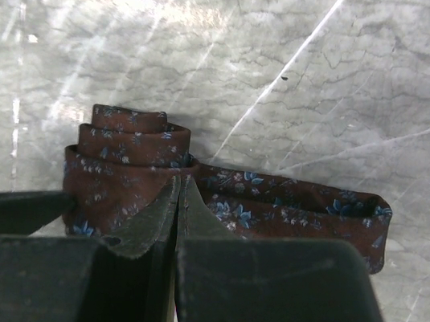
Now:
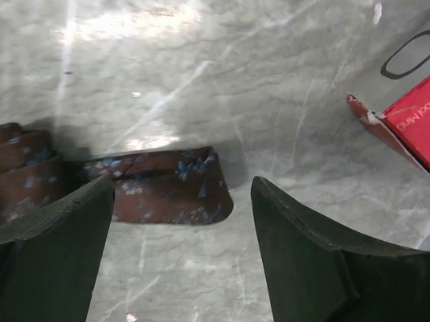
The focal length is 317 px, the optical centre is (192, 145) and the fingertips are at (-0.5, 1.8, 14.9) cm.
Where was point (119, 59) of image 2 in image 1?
[352, 85]
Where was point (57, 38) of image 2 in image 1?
[291, 39]
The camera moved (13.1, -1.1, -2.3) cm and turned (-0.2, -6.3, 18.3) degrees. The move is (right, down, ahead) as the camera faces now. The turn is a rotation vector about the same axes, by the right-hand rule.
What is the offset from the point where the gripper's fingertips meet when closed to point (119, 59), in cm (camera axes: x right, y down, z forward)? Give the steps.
Match in image 1: (352, 85)
Lens distortion: small
Corrected for the turn = (352, 85) rotated by (0.2, 6.3, -18.3) degrees = (368, 24)
Parallax in x = 368 - 119 = 249 px
Pixels from centre = 368 - 192 = 176 px
Depth = (focal length * move right - pixels from centre * move ahead) / parallax = (317 * 13.1 - 176 * (-2.3)) / 249 = (4152.7 - (-404.8)) / 249 = 4557.5 / 249 = 18.3 cm
Right of the camera = (x - centre x) * depth / focal length = (119 - 192) * 18.3 / 317 = -4.2 cm
Down from the camera = (y - centre y) * depth / focal length = (59 - 145) * 18.3 / 317 = -5.0 cm
Offset = (right, down, depth) - fingertips = (-4.2, -5.0, 18.3) - (-0.5, 1.8, 14.9) = (-3.7, -6.8, 3.4) cm
Would the fingertips close on that exact spot? no
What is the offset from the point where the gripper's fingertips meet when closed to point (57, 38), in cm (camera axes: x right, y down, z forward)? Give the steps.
Match in image 1: (291, 39)
Lens distortion: small
Corrected for the turn = (291, 39) rotated by (0.2, 6.3, -18.3) degrees = (290, 2)
Parallax in x = 290 - 57 = 233 px
Pixels from centre = 290 - 192 = 98 px
Depth = (focal length * move right - pixels from centre * move ahead) / parallax = (317 * 13.1 - 98 * (-2.3)) / 233 = (4152.7 - (-225.4)) / 233 = 4378.1 / 233 = 18.8 cm
Right of the camera = (x - centre x) * depth / focal length = (57 - 192) * 18.8 / 317 = -8.0 cm
Down from the camera = (y - centre y) * depth / focal length = (38 - 145) * 18.8 / 317 = -6.3 cm
Offset = (right, down, depth) - fingertips = (-8.0, -6.3, 18.8) - (-0.5, 1.8, 14.9) = (-7.5, -8.1, 3.9) cm
Would the fingertips close on that exact spot? no
